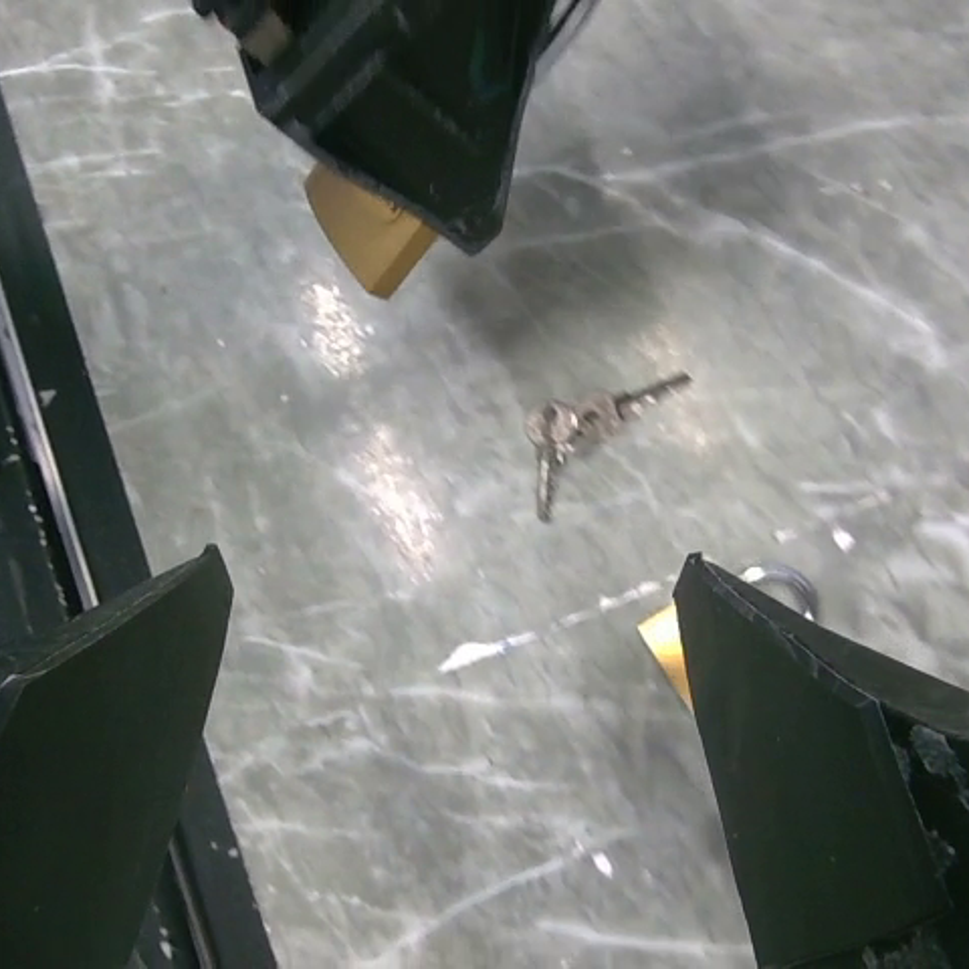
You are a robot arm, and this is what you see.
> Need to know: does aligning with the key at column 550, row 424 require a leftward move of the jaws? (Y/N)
N
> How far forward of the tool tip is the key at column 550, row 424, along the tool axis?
127 millimetres ahead.
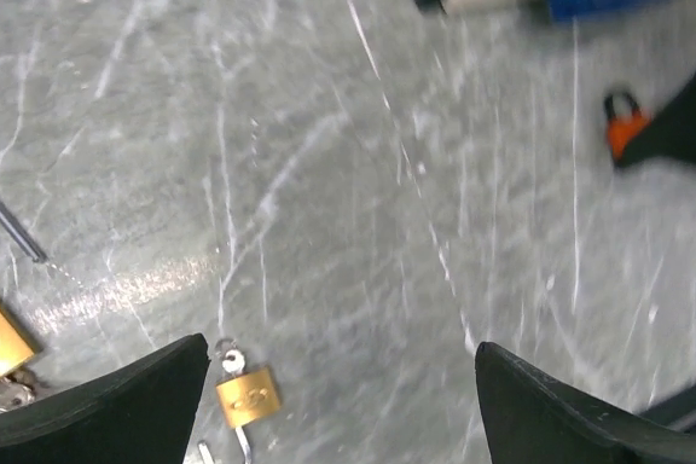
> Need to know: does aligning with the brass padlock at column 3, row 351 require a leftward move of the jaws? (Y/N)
Y
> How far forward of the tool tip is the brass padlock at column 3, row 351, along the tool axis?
66 millimetres ahead.
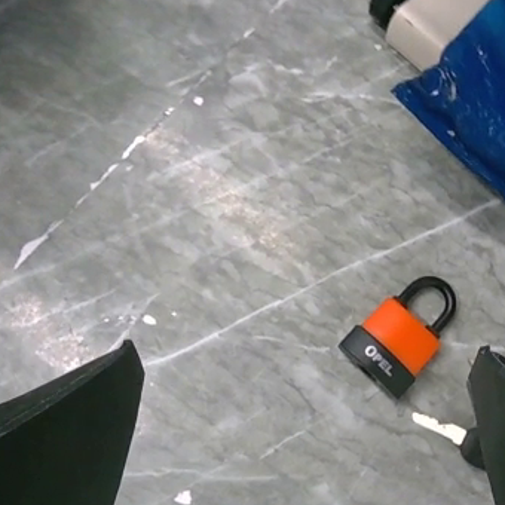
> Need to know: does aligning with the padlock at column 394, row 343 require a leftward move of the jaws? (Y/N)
N
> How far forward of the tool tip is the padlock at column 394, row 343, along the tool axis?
109 millimetres ahead.
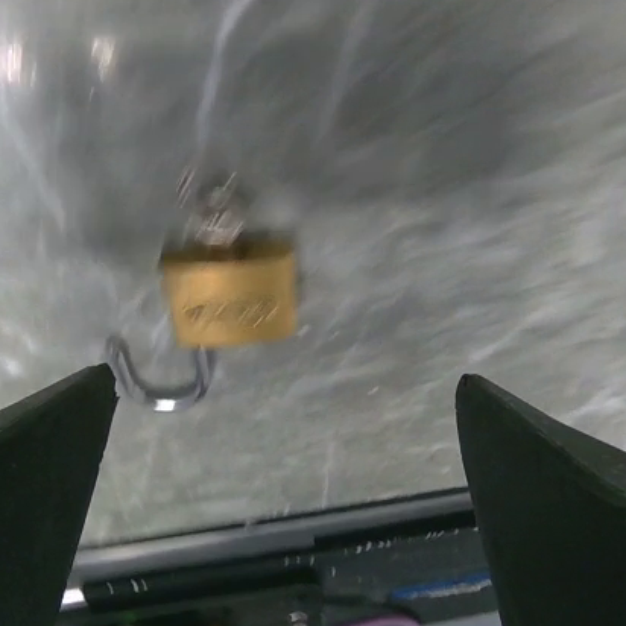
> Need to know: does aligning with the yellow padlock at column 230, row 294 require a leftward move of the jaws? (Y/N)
Y
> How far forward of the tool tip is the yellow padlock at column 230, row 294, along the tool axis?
29 millimetres ahead.
